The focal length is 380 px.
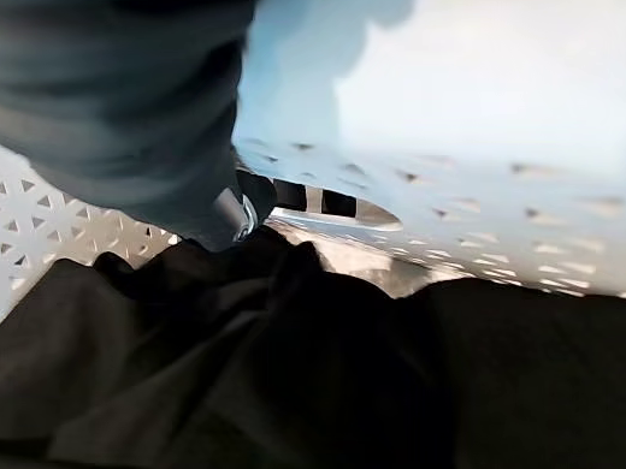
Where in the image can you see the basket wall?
[483, 105]

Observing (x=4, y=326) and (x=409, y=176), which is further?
(x=4, y=326)

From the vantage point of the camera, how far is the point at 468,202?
6.4 centimetres

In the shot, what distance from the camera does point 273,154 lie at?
0.075 metres

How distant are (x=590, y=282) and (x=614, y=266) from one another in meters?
0.016

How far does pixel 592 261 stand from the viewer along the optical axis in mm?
71

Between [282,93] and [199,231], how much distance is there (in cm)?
4.1

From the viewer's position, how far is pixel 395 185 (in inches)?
2.68

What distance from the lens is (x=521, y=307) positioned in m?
0.107

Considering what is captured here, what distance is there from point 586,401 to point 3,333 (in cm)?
20.8

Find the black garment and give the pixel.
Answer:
(243, 381)

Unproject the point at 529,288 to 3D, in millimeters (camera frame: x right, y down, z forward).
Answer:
(60, 15, 107)

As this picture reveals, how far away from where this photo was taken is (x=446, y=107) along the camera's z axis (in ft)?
0.155

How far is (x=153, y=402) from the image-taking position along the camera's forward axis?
0.398ft

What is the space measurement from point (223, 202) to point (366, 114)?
0.135 ft

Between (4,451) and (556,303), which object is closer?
(556,303)

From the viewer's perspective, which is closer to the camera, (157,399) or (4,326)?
(157,399)

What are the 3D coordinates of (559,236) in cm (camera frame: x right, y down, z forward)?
(4.1, 0.0, 6.5)

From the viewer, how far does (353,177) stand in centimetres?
7.2
